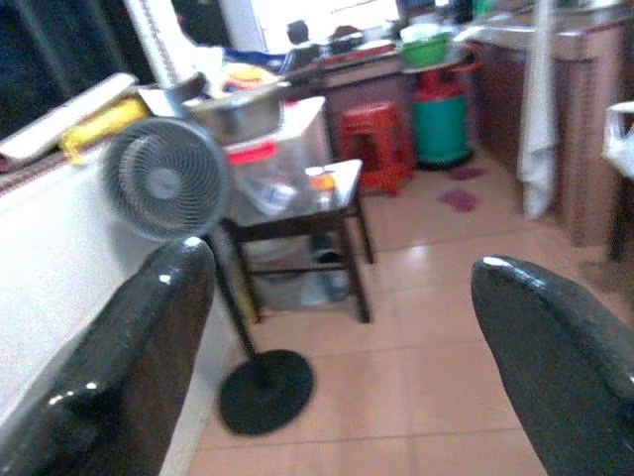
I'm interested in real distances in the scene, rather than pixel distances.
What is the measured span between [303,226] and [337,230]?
0.09 meters

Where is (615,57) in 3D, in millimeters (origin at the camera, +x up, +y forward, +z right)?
(459, 1009, 735)

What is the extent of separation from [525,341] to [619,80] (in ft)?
4.18

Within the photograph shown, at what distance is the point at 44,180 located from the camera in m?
0.71

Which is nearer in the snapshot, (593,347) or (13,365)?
(593,347)

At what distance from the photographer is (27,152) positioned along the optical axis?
2.300ft

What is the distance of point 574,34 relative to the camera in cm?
105.1

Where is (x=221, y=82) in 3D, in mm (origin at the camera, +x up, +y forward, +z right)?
(424, 1085, -277)

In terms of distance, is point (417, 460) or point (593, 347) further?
point (417, 460)

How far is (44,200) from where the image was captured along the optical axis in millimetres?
706

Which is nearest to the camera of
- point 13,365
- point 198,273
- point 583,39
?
point 198,273

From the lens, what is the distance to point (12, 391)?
598 mm

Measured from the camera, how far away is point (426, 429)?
91.4cm

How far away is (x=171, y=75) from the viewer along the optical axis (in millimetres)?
1127

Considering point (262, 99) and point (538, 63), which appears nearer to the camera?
point (262, 99)

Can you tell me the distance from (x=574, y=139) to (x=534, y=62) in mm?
272

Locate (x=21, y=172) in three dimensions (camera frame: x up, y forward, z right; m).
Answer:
(0.116, 0.688, -0.525)

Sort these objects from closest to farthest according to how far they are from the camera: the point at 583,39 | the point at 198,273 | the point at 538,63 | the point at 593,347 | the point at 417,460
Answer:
the point at 593,347
the point at 198,273
the point at 417,460
the point at 583,39
the point at 538,63

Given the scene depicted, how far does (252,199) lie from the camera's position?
106.6cm

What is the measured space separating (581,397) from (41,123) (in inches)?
36.46

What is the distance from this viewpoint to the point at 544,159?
1350 millimetres

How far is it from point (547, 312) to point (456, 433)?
95.3cm

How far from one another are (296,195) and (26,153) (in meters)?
0.58
